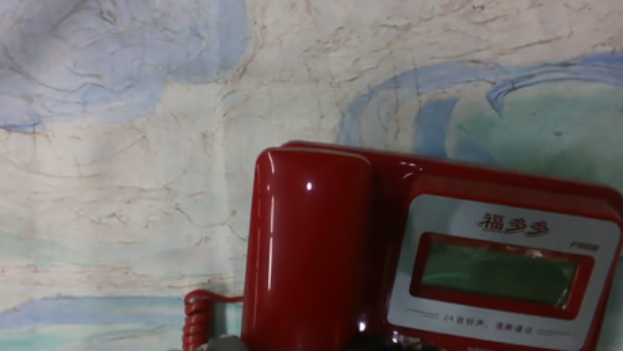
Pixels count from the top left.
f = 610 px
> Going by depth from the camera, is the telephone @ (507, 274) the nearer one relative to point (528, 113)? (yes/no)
yes
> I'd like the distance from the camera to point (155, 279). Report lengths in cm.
about 33.3 cm
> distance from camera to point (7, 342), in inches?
about 13.2 in
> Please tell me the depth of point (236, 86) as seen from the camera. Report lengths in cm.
about 32.4 cm
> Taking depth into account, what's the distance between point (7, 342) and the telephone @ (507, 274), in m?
about 0.266 m
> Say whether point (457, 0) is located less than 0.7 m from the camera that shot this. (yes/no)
yes
